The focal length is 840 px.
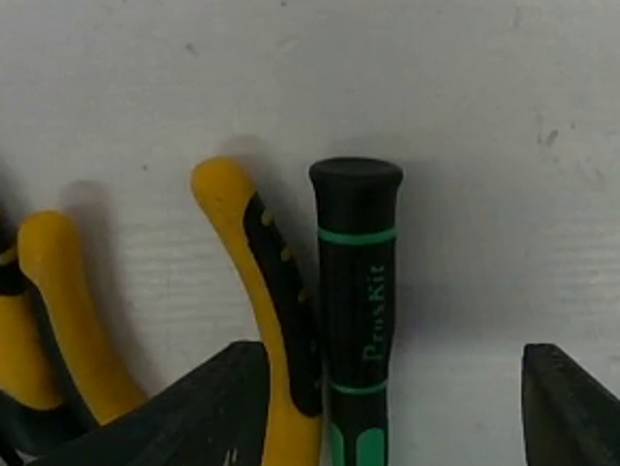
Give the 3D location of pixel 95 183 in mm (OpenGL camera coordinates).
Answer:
(-45, 10, -186)

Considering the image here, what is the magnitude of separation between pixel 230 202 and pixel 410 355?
53 mm

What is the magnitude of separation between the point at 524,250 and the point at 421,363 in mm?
35

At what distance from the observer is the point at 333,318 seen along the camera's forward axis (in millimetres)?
176

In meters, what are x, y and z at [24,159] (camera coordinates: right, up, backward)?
(-0.059, 0.015, -0.186)

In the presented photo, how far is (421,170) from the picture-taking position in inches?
6.94

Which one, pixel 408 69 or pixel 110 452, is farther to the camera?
pixel 408 69

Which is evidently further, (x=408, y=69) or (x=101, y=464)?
(x=408, y=69)

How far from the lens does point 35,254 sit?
0.18 metres

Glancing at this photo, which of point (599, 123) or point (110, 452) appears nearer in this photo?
point (110, 452)

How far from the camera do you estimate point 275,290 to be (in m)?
0.17

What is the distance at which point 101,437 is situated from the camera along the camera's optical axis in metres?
0.10

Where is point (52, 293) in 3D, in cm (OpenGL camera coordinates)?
(-5.2, -1.3, -18.0)

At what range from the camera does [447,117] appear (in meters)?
0.17

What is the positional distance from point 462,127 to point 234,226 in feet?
0.17

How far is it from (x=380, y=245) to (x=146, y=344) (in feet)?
0.20

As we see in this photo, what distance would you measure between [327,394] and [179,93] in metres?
0.07

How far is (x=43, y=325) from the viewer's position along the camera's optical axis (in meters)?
0.18

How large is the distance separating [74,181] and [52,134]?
0.42 inches

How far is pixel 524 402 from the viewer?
137 millimetres

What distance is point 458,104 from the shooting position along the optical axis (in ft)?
0.56
